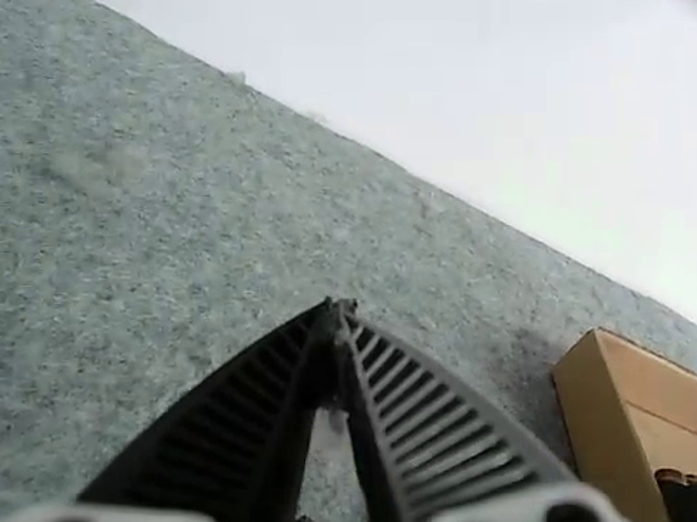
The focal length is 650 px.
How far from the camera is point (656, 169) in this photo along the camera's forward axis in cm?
47.6

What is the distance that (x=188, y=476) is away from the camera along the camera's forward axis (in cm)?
9.0

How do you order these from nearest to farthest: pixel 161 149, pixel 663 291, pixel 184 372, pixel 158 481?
pixel 158 481 < pixel 184 372 < pixel 161 149 < pixel 663 291

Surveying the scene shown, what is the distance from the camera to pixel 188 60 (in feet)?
1.421

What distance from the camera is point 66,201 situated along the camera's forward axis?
289mm

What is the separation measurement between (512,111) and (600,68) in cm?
6.3

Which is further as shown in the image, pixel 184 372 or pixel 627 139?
pixel 627 139

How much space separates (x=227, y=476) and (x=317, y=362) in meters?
0.037

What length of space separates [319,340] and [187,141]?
0.269 m

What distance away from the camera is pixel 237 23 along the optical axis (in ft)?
1.410

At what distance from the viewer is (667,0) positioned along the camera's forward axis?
1.313 ft

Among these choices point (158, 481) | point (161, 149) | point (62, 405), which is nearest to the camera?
point (158, 481)

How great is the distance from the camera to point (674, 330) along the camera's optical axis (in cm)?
53.2

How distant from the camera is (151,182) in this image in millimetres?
326

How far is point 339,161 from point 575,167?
181 mm

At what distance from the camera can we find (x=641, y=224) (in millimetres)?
507

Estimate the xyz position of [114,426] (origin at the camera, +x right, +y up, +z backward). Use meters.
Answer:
(-0.080, -0.057, -0.227)

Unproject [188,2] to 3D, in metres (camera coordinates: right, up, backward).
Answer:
(-0.106, 0.171, -0.424)

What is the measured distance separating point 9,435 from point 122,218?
0.117m

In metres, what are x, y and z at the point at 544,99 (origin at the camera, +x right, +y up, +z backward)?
(0.138, 0.113, -0.447)

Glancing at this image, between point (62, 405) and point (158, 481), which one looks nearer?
point (158, 481)

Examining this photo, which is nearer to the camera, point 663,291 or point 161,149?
point 161,149

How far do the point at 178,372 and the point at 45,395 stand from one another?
4.9cm
